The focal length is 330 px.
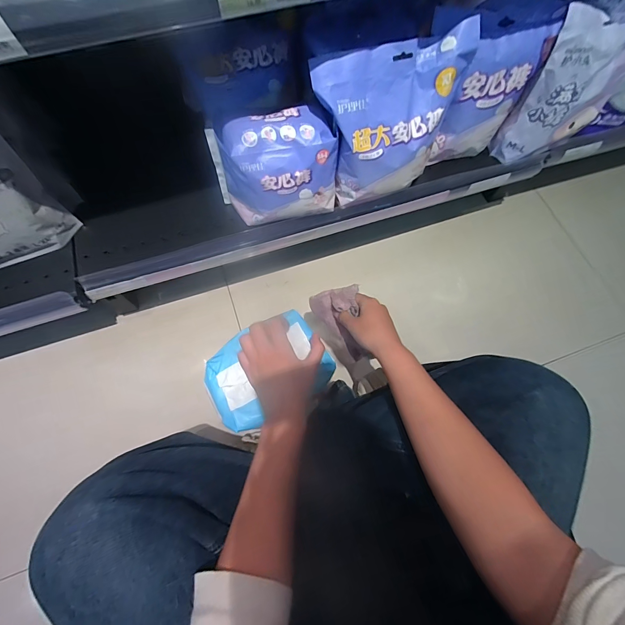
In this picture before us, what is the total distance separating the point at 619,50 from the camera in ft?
1.702

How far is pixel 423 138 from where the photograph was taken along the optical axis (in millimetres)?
495

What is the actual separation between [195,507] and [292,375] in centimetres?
16.9

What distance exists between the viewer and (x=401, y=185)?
58.2cm

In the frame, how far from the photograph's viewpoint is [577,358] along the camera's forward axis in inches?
33.50

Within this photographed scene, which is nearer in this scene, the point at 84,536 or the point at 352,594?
the point at 84,536

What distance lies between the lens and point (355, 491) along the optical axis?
0.379m

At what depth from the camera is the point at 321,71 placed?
41.3 centimetres

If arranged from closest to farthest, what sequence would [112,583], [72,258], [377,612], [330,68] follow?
[112,583] < [377,612] < [330,68] < [72,258]

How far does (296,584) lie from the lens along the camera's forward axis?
1.052ft

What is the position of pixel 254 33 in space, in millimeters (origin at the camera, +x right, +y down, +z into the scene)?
(-89, -425, 502)

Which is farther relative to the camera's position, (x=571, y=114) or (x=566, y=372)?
(x=566, y=372)

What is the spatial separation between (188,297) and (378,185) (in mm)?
458

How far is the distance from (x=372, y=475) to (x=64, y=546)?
30.2cm

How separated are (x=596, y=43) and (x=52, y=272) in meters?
0.899

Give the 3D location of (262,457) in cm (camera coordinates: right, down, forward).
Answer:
(-5.5, 16.1, 36.2)

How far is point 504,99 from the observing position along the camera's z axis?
536 millimetres

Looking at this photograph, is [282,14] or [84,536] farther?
[282,14]

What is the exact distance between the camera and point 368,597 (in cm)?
32.1

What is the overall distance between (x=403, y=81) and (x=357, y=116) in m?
0.078

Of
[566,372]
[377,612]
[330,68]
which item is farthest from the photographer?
[566,372]

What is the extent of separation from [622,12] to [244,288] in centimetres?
78.3

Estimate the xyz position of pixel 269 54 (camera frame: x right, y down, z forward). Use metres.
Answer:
(-0.069, -0.413, 0.527)
